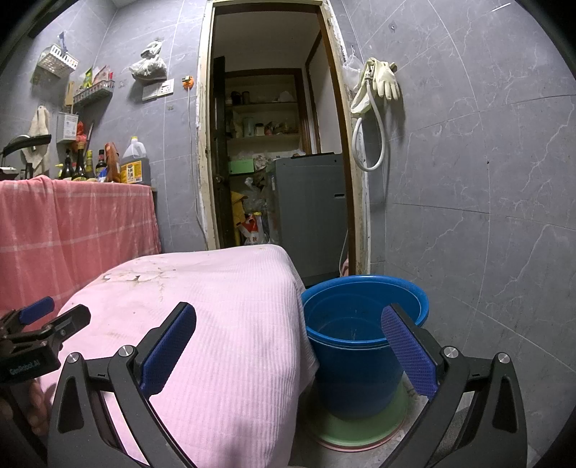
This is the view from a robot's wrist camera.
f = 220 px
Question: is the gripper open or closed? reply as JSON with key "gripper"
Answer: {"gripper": "open"}

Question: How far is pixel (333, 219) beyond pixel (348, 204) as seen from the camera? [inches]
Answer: ~10.9 inches

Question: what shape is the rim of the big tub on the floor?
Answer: The tub's rim is round.

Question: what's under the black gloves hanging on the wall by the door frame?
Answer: gloves are whitish, not black; a looped pale hose hangs below

